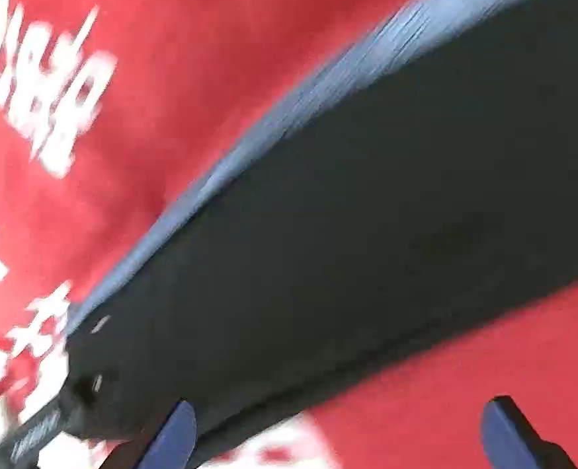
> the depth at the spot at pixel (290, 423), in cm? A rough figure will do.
22
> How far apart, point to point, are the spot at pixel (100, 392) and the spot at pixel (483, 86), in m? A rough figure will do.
0.32
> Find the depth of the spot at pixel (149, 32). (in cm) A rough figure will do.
26
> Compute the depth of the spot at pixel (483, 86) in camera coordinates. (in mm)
183
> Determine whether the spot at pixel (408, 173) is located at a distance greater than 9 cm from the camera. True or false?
true
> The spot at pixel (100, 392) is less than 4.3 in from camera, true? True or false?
false
